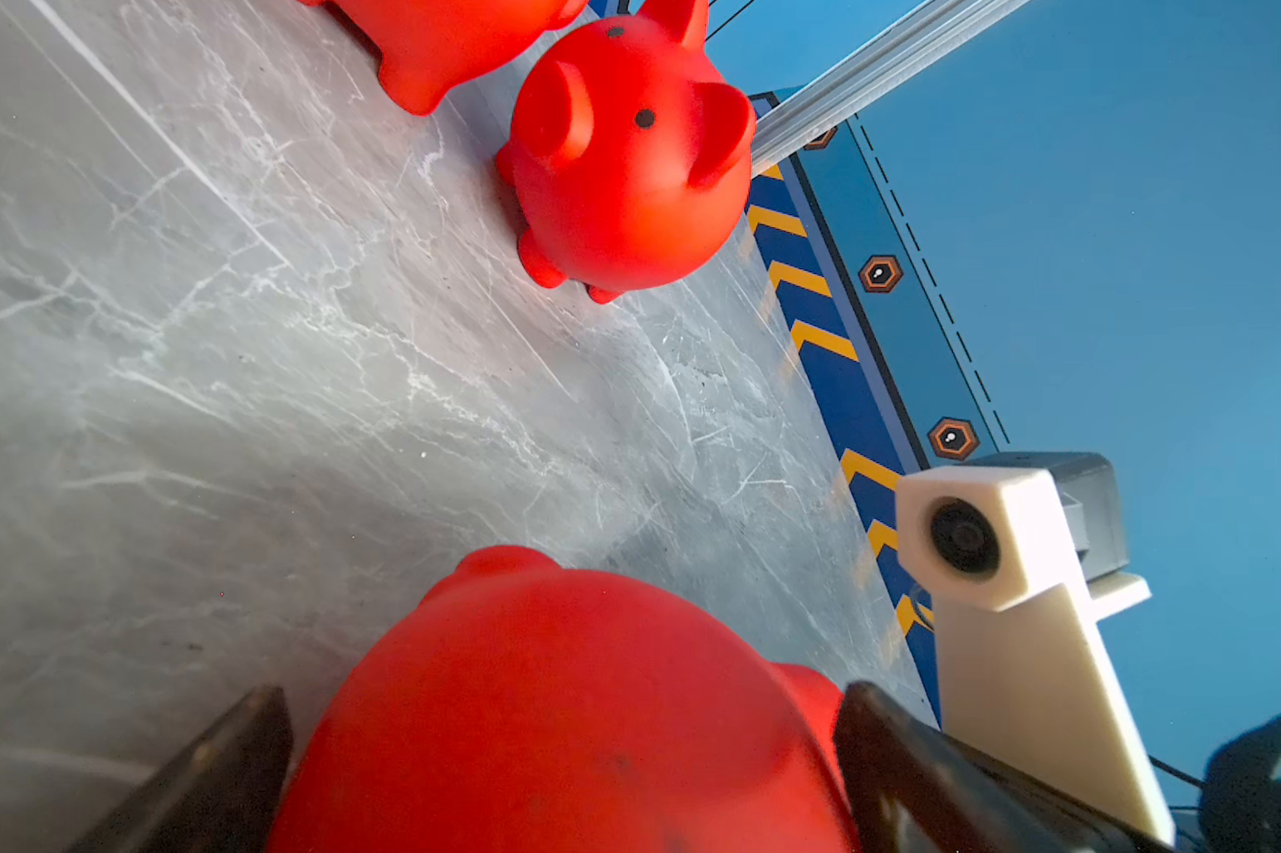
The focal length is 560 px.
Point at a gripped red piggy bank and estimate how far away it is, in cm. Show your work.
Position in the image: (625, 158)
Edges: (514, 185), (746, 97)
Span in the image = sqrt((746 - 514)^2 + (185 - 97)^2) = 248 px
Real span ≈ 9.3 cm
Depth = focal length * real span / span in the image = 560 * 9.3 / 248 = 21.0 cm
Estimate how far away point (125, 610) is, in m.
0.106
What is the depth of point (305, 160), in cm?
17.7
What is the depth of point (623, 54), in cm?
20.8
